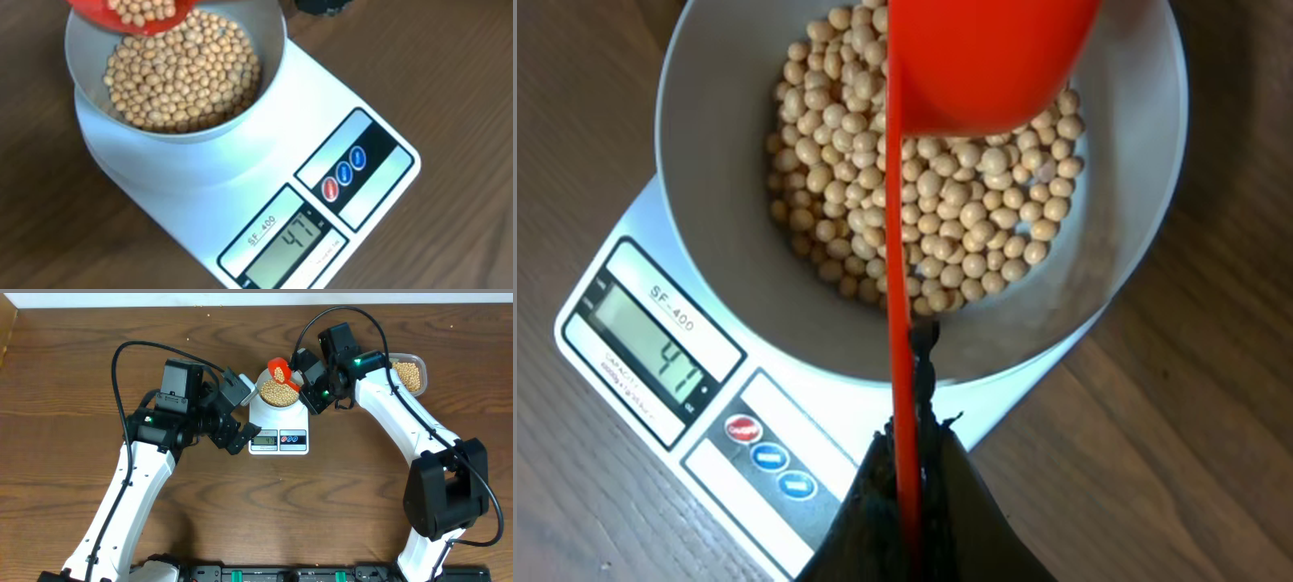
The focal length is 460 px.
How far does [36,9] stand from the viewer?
356 mm

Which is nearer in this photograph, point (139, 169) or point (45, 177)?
point (139, 169)

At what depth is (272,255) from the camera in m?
0.280

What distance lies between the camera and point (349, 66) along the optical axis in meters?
0.346

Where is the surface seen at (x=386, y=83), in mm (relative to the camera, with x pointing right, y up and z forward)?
(98, 46, 341)

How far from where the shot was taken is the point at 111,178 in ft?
1.029

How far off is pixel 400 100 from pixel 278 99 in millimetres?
100

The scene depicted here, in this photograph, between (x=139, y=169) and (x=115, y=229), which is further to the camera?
(x=115, y=229)

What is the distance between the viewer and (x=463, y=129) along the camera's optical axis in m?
0.331

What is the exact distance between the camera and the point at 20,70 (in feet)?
1.111

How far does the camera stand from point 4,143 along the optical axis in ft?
1.050

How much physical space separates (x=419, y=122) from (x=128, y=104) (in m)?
0.204

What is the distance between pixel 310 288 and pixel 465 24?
0.797 feet

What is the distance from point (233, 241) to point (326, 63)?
15.3 centimetres

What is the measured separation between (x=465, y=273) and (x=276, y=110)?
169mm

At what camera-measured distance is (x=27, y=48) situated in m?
0.345

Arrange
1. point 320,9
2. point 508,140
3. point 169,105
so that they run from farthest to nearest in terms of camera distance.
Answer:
point 508,140, point 169,105, point 320,9

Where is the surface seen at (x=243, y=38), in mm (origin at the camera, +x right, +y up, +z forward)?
(-8, 68, 300)

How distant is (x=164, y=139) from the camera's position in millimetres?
254

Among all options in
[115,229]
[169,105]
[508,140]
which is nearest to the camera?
[169,105]

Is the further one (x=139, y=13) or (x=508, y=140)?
(x=508, y=140)

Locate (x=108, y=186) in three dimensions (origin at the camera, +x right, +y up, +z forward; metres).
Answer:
(-0.099, -0.028, 0.312)

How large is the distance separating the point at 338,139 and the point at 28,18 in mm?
247
